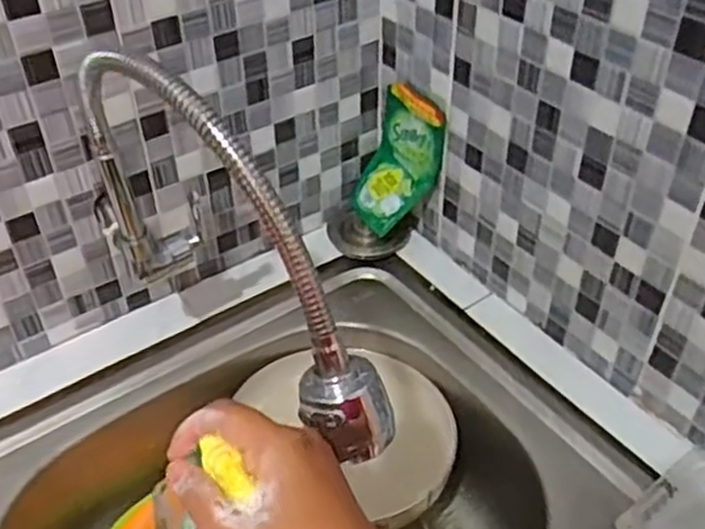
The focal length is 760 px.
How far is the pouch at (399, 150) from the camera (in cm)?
75.0
